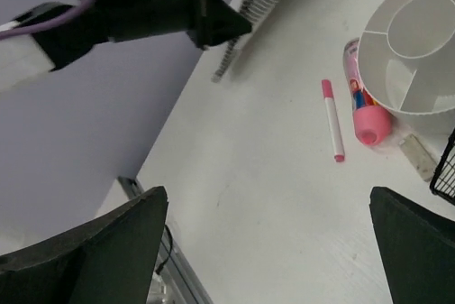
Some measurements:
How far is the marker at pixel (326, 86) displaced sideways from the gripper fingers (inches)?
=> 3.2 in to the right
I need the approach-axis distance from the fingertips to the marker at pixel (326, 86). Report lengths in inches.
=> about 12.2 in
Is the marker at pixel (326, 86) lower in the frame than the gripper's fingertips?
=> no
